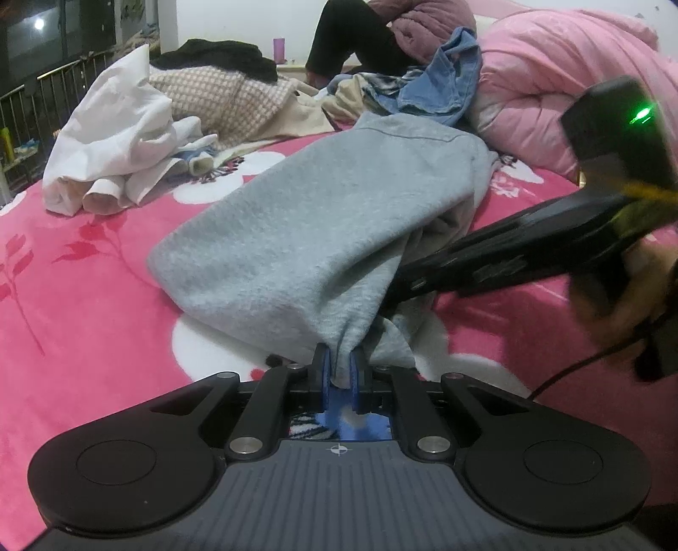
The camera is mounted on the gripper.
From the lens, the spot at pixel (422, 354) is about 19.7 centimeters away.
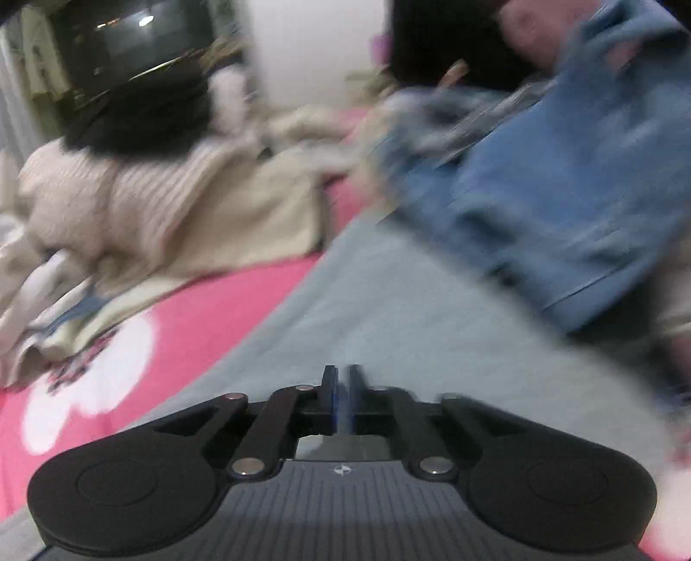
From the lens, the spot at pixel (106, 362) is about 23.1 centimeters away.
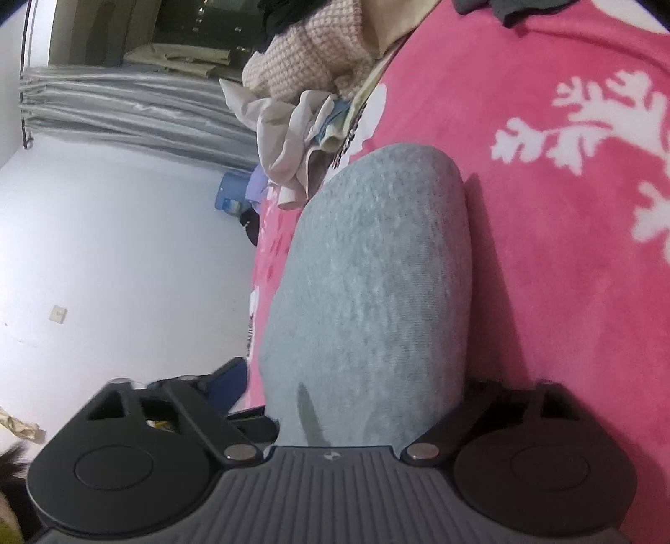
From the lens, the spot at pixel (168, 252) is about 157.1 centimeters away.
